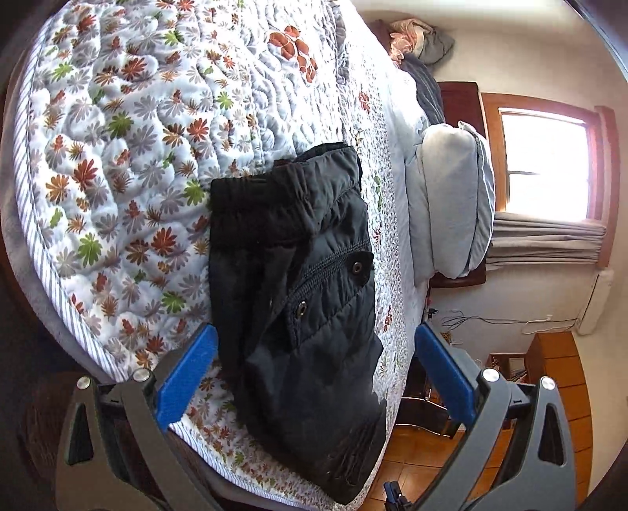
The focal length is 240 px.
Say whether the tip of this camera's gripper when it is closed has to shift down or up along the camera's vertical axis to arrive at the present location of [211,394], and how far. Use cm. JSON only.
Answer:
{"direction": "down", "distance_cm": 6.2}

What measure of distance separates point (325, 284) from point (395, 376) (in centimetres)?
80.3

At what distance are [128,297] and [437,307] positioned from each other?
2662 mm

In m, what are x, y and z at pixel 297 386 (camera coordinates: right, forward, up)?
(-0.014, 0.165, -0.097)

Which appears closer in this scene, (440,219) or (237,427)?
(237,427)

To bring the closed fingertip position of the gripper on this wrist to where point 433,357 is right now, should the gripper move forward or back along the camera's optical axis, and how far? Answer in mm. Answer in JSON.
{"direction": "back", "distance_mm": 44}

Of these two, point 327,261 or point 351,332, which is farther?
point 351,332

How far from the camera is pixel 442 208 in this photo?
90.4cm

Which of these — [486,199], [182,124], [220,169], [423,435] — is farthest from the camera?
[423,435]

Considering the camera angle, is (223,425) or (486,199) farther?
(486,199)

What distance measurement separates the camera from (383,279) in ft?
2.12

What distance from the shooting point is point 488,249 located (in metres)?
1.71

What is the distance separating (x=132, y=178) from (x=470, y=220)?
1.15 metres

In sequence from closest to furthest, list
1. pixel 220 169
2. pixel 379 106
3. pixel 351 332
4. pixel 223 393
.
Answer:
pixel 220 169
pixel 223 393
pixel 351 332
pixel 379 106

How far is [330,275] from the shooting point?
187 millimetres

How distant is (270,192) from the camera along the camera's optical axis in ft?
0.42

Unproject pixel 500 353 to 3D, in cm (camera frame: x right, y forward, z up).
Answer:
(238.0, 224.6, -123.0)

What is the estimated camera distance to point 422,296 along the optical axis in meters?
1.50

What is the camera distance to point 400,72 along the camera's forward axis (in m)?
0.84

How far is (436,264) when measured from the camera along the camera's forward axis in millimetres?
1070

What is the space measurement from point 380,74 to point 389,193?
1.413ft

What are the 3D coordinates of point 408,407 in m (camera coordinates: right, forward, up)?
(0.687, 1.448, -1.105)

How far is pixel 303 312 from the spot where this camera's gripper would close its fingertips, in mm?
34

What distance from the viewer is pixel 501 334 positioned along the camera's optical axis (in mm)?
2136

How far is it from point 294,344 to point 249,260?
0.07 meters

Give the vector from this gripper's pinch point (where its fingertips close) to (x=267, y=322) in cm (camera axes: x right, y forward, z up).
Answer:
(-2.7, -0.1, -0.1)

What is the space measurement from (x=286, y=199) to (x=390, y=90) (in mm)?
931
